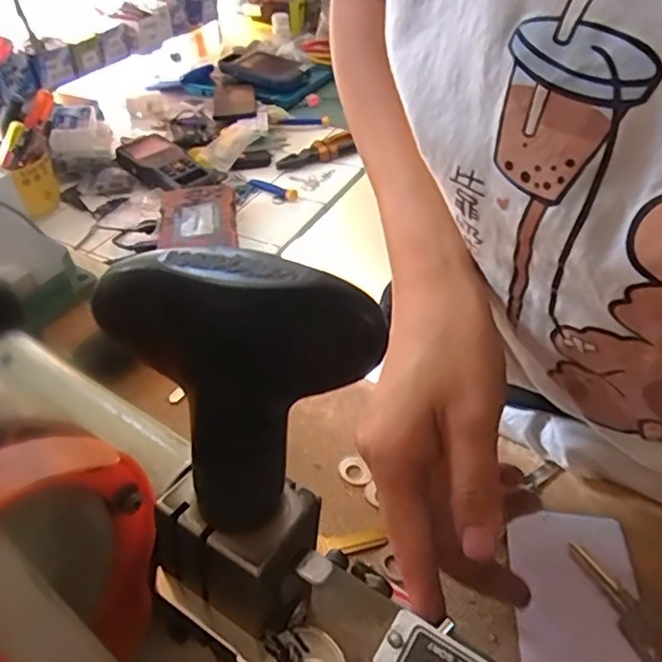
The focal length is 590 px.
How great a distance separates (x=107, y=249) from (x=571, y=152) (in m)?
0.686

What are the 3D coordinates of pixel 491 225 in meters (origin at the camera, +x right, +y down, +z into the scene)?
(0.057, -0.038, 0.210)

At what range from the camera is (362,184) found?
0.877 meters

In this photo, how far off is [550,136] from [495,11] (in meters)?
0.041

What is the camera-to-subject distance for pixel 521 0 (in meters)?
0.168

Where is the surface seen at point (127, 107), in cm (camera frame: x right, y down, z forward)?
(-37.6, -41.3, 104.5)

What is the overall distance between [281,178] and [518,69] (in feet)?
2.406

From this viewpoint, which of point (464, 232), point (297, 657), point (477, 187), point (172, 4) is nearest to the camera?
point (297, 657)

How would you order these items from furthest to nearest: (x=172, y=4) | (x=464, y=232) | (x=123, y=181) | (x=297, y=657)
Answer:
(x=172, y=4) > (x=123, y=181) > (x=464, y=232) > (x=297, y=657)

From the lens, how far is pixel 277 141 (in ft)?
3.152

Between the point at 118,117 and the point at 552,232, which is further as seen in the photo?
the point at 118,117

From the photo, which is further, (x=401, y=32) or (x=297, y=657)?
(x=401, y=32)

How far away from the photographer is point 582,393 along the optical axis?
0.255 m

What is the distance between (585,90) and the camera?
0.543 ft

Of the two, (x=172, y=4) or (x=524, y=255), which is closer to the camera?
(x=524, y=255)

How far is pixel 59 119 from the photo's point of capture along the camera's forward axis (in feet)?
2.771

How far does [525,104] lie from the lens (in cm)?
17.6

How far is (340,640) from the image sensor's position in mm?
157

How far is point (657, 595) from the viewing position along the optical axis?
0.273m

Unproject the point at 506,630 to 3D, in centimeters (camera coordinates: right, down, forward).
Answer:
(7.4, 12.7, 26.0)

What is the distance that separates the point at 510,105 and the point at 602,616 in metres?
0.220

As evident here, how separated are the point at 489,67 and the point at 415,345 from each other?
0.105 m

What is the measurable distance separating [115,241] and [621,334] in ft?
2.246
